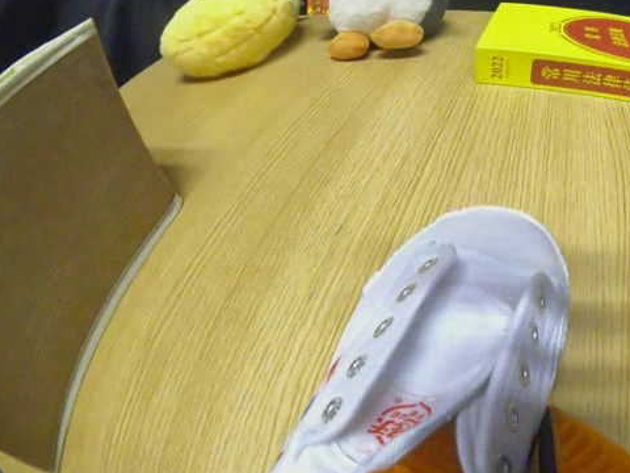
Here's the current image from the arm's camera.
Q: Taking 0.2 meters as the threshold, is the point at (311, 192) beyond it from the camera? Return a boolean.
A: True
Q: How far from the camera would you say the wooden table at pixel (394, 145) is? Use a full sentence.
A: The wooden table at pixel (394, 145) lies at roughly 30.6 centimeters from the camera.
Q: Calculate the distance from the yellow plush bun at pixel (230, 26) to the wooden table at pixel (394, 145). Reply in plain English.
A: Straight-line distance, the yellow plush bun at pixel (230, 26) to the wooden table at pixel (394, 145): 28.2 centimeters.
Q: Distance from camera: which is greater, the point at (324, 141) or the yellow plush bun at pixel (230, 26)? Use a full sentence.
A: When the point at (324, 141) and the yellow plush bun at pixel (230, 26) are compared by camera distance, the farther is the yellow plush bun at pixel (230, 26).
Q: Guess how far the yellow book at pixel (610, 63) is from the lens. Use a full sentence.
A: The depth of the yellow book at pixel (610, 63) is 26.6 centimeters.
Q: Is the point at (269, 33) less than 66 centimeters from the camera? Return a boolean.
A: True
